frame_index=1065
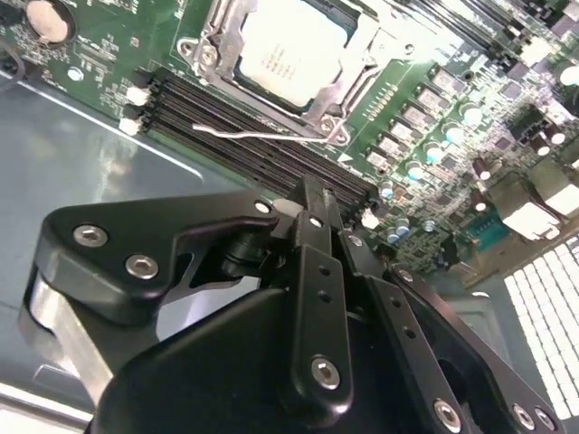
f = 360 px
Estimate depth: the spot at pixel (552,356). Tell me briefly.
Estimated at 6.4 inches.
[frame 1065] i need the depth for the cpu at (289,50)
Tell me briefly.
Roughly 6.7 inches from the viewpoint.
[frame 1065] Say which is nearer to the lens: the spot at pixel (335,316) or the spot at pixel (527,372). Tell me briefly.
The spot at pixel (335,316) sits closer.
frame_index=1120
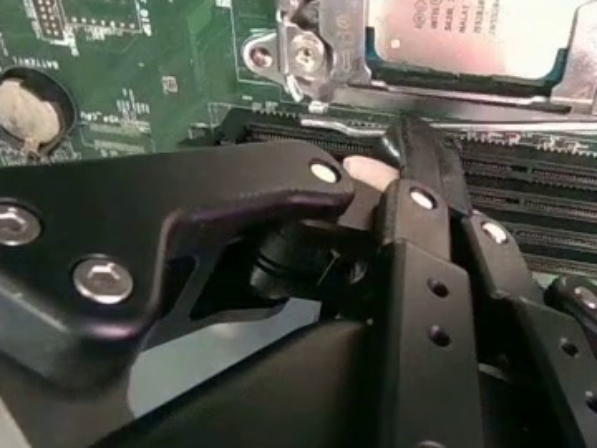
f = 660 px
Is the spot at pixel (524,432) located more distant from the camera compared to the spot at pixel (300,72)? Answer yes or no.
No
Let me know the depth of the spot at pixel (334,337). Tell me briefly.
I'd estimate 3.4 inches.
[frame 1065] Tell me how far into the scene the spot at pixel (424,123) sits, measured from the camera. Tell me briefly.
That's 7.5 inches.
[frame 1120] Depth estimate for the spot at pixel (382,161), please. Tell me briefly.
Its depth is about 6.0 inches.
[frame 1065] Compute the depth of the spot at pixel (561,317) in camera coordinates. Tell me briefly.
Approximately 6.6 inches.
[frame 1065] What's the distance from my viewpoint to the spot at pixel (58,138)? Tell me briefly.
It's roughly 7.6 inches from the lens.
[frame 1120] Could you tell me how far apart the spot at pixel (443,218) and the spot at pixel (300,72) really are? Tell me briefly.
2.3 inches
